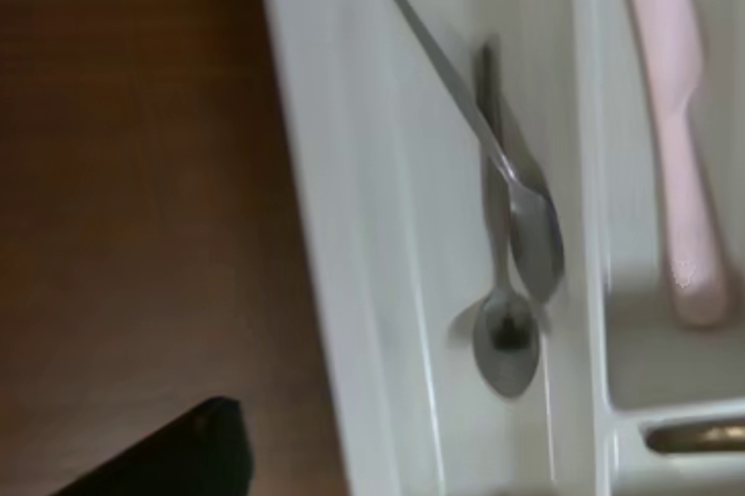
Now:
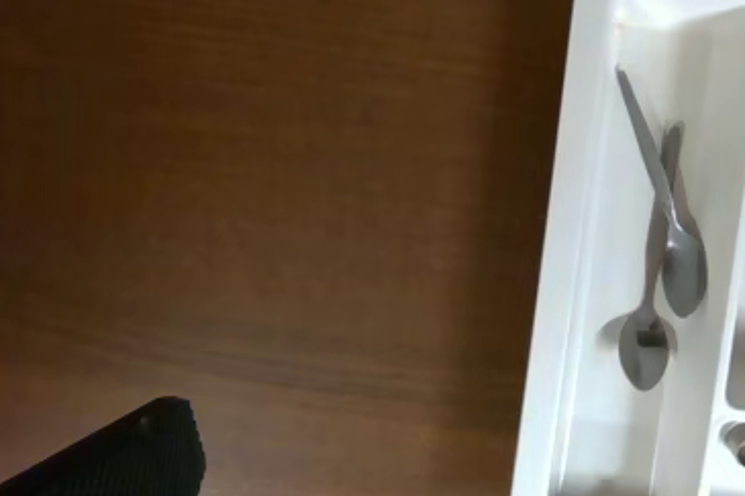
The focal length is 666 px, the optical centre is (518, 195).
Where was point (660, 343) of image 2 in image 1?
[520, 341]
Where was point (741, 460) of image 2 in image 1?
[651, 446]
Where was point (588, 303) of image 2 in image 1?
[424, 297]
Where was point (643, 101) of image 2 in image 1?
[431, 17]
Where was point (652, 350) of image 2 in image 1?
[514, 344]
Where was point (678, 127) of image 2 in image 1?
[489, 44]
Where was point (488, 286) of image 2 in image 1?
[291, 304]
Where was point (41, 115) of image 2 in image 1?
out of view
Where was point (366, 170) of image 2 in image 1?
[77, 191]
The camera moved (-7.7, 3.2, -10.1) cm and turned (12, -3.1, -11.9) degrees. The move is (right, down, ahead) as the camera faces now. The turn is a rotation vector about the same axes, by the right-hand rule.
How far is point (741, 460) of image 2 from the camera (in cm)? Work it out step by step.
Same point in image 1: (651, 446)
Lens distortion: small
Corrected for the turn = (651, 446) rotated by (-12, 3.1, 11.9) degrees = (629, 655)
Shift in y = 655 - 460 = 195 px
Pixels from centre = 655 - 195 = 460 px
Depth = (focal length * move down - pixels from centre * move ahead) / shift = (666 * 3.2 - 460 * (-10.1)) / 195 = (2131.2 - (-4646)) / 195 = 6777.2 / 195 = 34.8 cm
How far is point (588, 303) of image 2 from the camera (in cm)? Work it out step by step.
Same point in image 1: (424, 297)
Lens distortion: small
Corrected for the turn = (424, 297) rotated by (-12, 3.1, 11.9) degrees = (422, 425)
Shift in x = 422 - 588 = -166 px
Pixels from centre = 422 - 518 = -96 px
Depth = (focal length * move right - pixels from centre * move ahead) / shift = (666 * (-7.7) - (-96) * (-10.1)) / (-166) = (-5128.2 - 969.6) / (-166) = -6097.8 / (-166) = 36.7 cm
